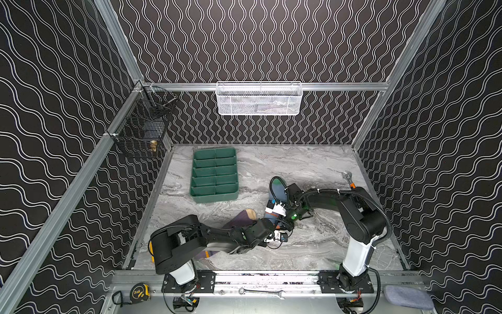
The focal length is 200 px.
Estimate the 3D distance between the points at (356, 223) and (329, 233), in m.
0.422
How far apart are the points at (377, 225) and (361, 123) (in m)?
0.815
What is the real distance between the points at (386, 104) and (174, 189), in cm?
117.8
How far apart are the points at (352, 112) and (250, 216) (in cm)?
78.9
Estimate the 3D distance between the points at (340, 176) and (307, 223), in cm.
35.9
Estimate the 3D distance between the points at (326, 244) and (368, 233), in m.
0.396
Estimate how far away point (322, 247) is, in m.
0.850
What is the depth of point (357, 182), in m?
1.068
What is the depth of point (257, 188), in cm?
103.1
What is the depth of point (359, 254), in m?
0.576
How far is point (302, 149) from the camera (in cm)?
121.7
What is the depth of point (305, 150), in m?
1.215
